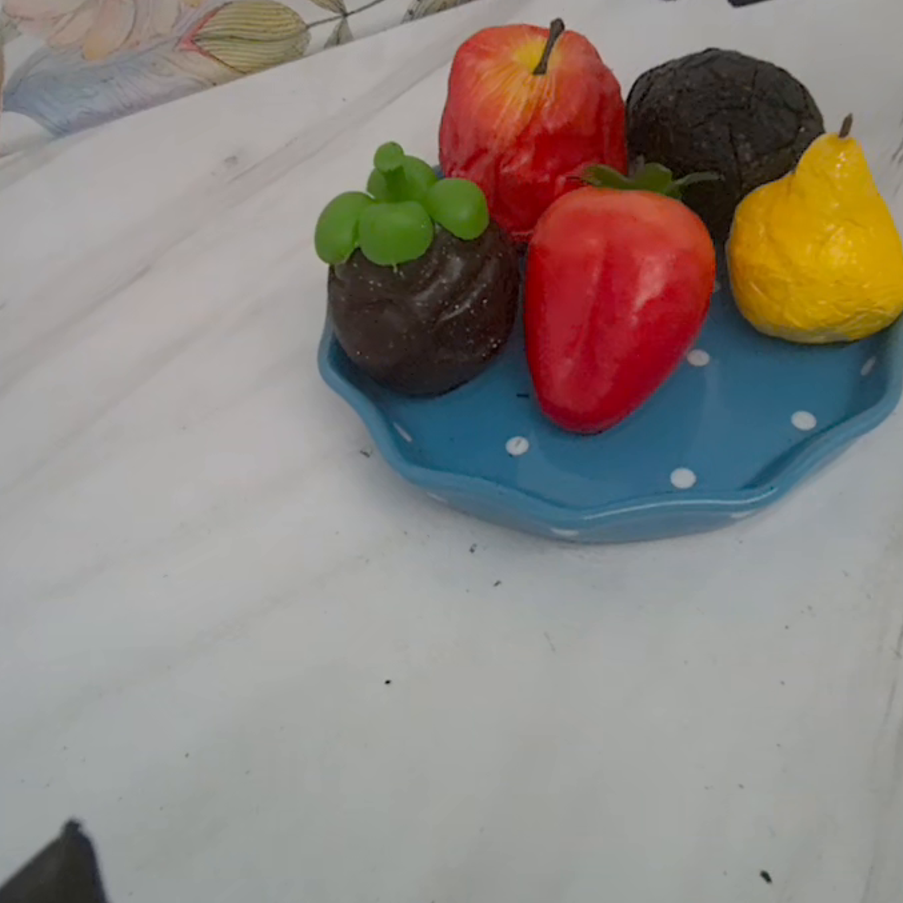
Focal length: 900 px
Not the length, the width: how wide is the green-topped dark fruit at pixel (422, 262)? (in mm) About 63 mm.
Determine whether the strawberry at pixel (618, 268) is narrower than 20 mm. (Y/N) N.
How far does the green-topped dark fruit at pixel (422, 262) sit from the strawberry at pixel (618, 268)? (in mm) About 55 mm.
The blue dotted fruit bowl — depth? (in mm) About 276 mm.
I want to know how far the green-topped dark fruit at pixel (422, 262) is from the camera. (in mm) About 254 mm.
